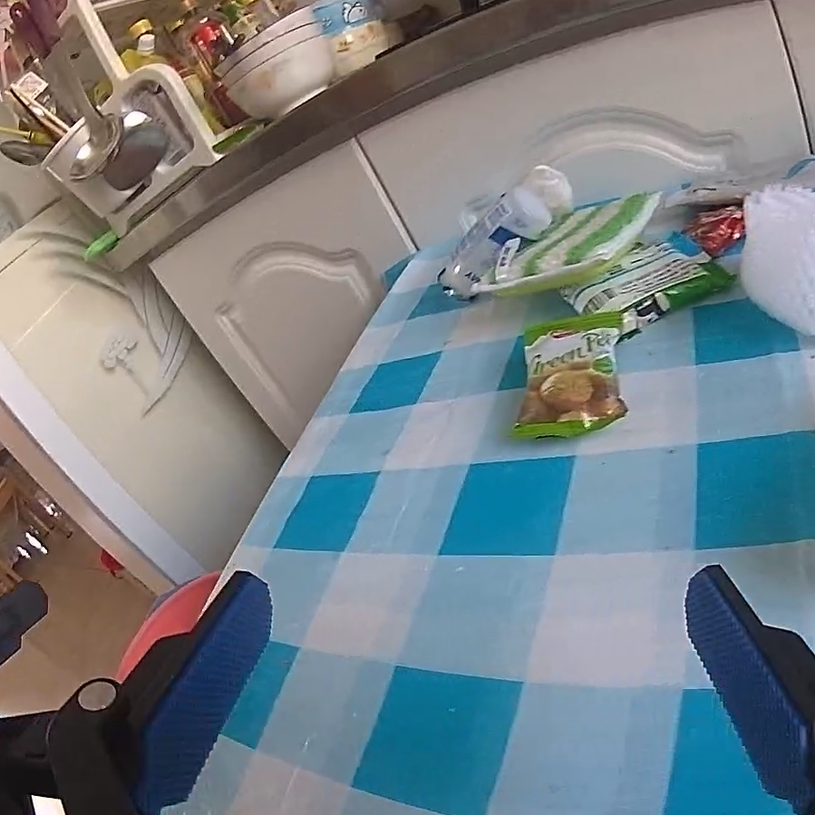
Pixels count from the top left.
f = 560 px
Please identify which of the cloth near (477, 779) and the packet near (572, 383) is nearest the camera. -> The cloth.
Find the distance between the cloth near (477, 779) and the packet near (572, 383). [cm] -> 18.4 centimetres.
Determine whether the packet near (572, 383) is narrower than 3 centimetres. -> No.
